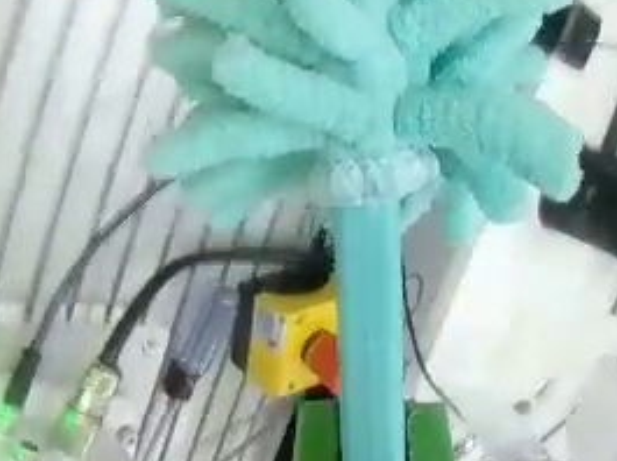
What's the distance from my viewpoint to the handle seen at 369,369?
4.8in.

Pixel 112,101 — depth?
19.1in.

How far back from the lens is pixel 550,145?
4.7in.

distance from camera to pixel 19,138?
17.8in.

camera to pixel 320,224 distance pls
25.4in.

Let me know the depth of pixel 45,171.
18.5in.

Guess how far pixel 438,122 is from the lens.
4.7in.

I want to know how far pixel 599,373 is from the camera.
24.1in.

